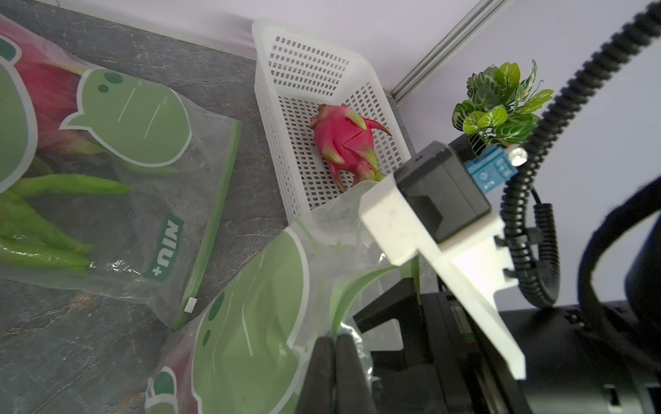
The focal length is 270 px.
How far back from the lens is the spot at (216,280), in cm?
34.2 centimeters.
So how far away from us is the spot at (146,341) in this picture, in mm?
280 millimeters.
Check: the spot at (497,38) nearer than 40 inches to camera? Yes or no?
Yes.
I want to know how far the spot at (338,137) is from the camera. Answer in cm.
44.5 centimeters.
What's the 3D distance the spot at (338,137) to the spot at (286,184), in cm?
11.8 centimeters.
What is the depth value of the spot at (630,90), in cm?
48.2 centimeters.
